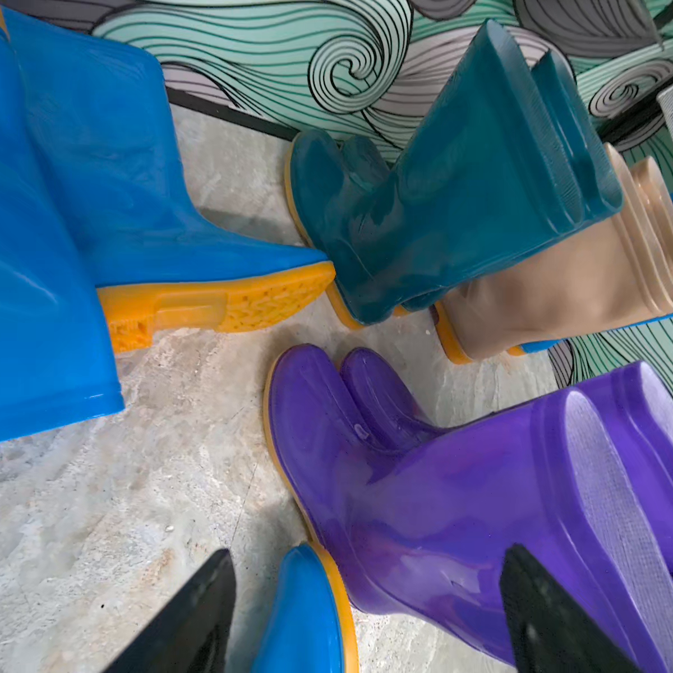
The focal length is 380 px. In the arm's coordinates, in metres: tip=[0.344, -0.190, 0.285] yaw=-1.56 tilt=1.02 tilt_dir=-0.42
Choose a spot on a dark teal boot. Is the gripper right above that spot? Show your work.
Dark teal boot: at (479, 197)
Spot straight below the gripper: (178, 533)
Error right in the image ~ 0.151 m
Error up in the image ~ 0.237 m
Image right, in the arm's axes = (cos(yaw), sin(yaw)) = (cos(-1.56), sin(-1.56)) = (0.011, -1.000)
Image up, in the arm's axes = (-sin(yaw), cos(yaw)) = (1.000, 0.011)
Move = error right * image right + error up * image up = 0.151 * (0.011, -1.000) + 0.237 * (1.000, 0.011) = (0.239, -0.148) m
New position = tip + move = (0.344, -0.190) + (0.239, -0.148) = (0.583, -0.338) m
Distance to move = sqrt(0.239**2 + (-0.148)**2) = 0.281 m
Lined up (within 0.02 m)? 0.281 >= 0.02, so no
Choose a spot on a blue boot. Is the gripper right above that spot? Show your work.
Blue boot: at (176, 272)
Spot straight below the gripper: (178, 533)
Error right in the image ~ -0.045 m
Error up in the image ~ 0.175 m
Image right, in the arm's axes = (cos(yaw), sin(yaw)) = (cos(-1.56), sin(-1.56)) = (0.011, -1.000)
Image up, in the arm's axes = (-sin(yaw), cos(yaw)) = (1.000, 0.011)
Move = error right * image right + error up * image up = -0.045 * (0.011, -1.000) + 0.175 * (1.000, 0.011) = (0.175, 0.047) m
New position = tip + move = (0.344, -0.190) + (0.175, 0.047) = (0.519, -0.143) m
Distance to move = sqrt(0.175**2 + 0.047**2) = 0.181 m
Lined up (within 0.02 m)? 0.181 >= 0.02, so no
